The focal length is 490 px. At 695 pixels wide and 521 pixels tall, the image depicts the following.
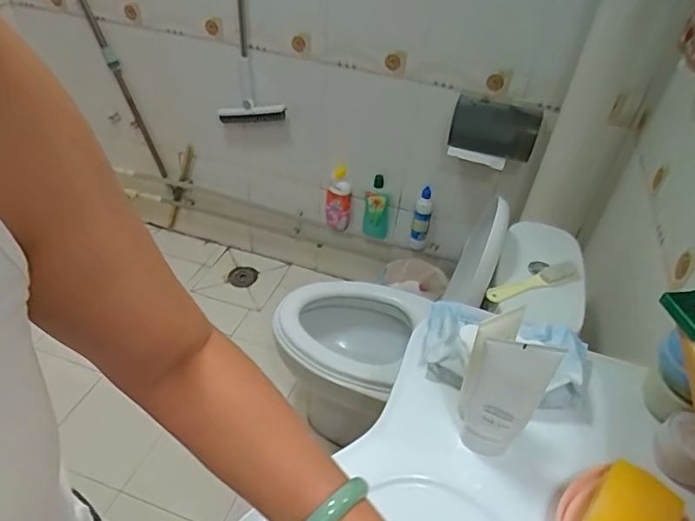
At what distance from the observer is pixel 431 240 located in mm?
1772

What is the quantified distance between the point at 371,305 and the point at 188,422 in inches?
40.73

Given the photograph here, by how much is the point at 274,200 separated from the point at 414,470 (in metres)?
1.386

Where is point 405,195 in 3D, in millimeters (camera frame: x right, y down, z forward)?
(187, -209, 1584)

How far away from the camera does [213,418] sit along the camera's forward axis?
1.150 ft

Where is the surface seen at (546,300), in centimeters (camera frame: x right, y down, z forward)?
(39.4, 8.0, 97.2)

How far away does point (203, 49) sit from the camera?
156.6 cm

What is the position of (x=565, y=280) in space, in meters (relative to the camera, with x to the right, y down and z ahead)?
(0.431, 0.040, 0.964)

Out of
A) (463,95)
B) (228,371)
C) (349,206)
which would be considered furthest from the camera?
(349,206)

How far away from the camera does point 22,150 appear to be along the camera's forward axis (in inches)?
8.03

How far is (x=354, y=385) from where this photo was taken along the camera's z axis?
1.161 m

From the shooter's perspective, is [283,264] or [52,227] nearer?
[52,227]

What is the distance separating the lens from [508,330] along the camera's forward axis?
0.501 m

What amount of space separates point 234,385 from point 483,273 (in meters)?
0.998

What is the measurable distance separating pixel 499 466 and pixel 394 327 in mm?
834

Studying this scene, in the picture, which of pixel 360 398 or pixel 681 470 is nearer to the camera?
pixel 681 470

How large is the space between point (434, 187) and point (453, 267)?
33.8 cm

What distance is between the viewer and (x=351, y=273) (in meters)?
1.855

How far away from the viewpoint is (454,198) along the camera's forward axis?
58.48 inches

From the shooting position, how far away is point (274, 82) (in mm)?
1463

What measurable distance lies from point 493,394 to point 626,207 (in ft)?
2.718

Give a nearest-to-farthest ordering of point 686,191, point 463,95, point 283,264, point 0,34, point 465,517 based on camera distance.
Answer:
point 0,34 < point 465,517 < point 686,191 < point 463,95 < point 283,264

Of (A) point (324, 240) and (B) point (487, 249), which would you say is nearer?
(B) point (487, 249)
